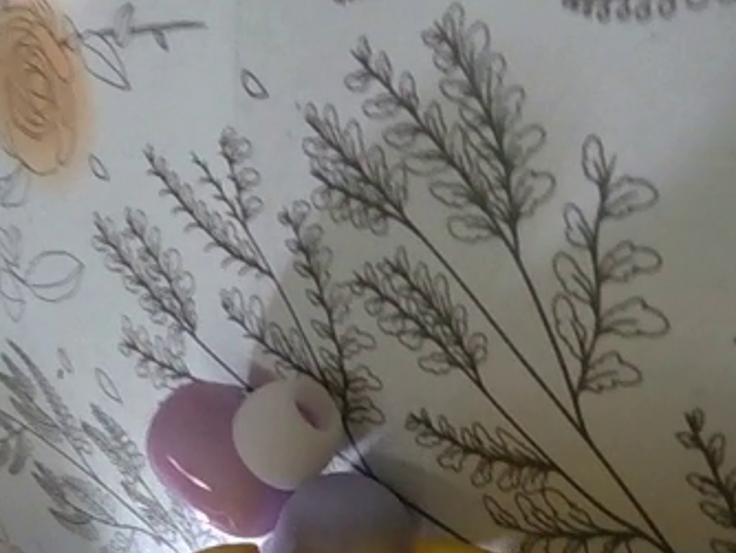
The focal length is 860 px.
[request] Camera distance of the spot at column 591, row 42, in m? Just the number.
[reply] 0.069
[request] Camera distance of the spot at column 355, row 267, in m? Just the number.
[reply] 0.094
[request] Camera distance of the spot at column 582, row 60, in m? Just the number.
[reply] 0.070
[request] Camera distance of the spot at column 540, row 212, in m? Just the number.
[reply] 0.077
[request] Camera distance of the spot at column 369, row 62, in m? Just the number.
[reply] 0.085
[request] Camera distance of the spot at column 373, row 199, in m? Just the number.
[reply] 0.090
